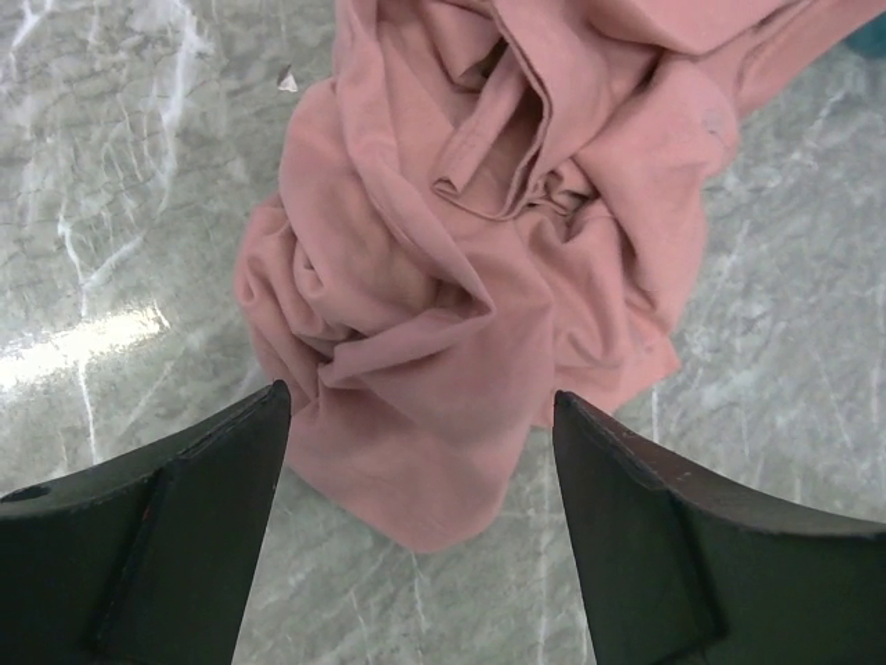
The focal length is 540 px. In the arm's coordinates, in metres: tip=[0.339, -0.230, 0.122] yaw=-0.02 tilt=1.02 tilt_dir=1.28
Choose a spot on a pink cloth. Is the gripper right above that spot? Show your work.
Pink cloth: at (478, 241)
Going straight down, the gripper lands at: (358, 393)
Offset right in the image ≈ 0.047 m
Offset up in the image ≈ 0.063 m
Image right, in the arm's axes = (cos(yaw), sin(yaw)) = (cos(-0.02), sin(-0.02)) = (1.000, -0.020)
Image up, in the arm's axes = (-sin(yaw), cos(yaw)) = (0.020, 1.000)
Move = offset right × image right + offset up × image up = 0.047 × (1.000, -0.020) + 0.063 × (0.020, 1.000) = (0.048, 0.062) m
New position = tip + move = (0.339, -0.230) + (0.048, 0.062) = (0.387, -0.168) m
Length of the move = √(0.048² + 0.062²) = 0.078 m
Lined up (within 0.02 m)? 0.078 ≥ 0.02, so no
